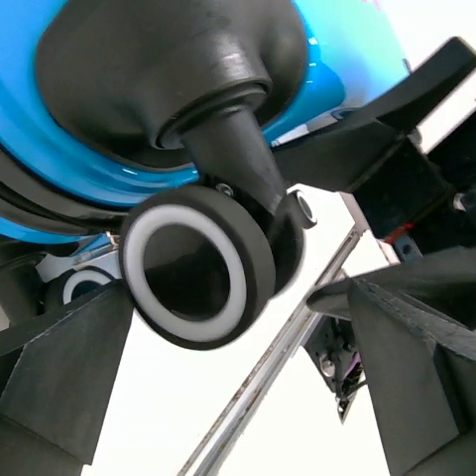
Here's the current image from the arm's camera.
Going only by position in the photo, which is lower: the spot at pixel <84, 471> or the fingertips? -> the spot at pixel <84, 471>
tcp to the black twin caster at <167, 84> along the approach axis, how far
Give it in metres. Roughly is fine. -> approximately 0.03 m
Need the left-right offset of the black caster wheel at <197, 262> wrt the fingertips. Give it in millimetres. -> left 12 mm
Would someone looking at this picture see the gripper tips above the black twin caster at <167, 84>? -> no
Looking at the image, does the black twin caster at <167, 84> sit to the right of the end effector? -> no
